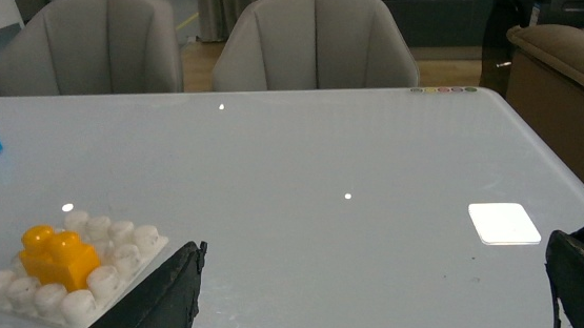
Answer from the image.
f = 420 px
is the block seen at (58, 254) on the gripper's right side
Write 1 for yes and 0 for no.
0
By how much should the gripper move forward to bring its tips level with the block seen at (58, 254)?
around 0.204 m
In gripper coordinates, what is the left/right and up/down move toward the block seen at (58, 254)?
left 0.250 m; down 0.202 m
